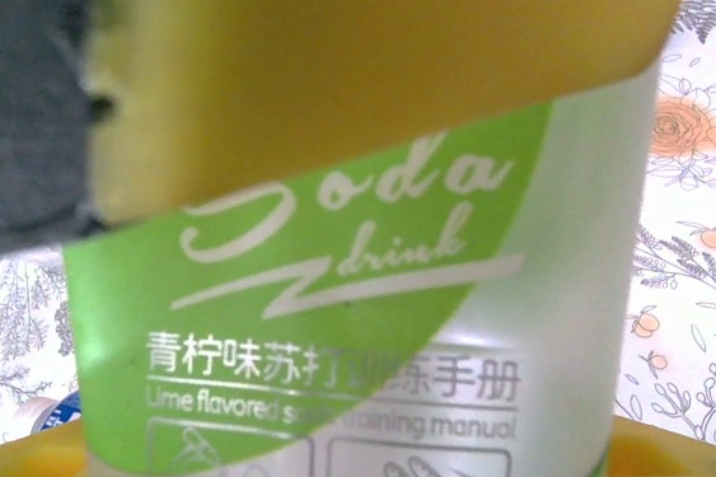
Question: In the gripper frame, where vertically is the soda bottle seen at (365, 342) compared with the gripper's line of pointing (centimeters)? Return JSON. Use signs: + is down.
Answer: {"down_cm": -3.9}

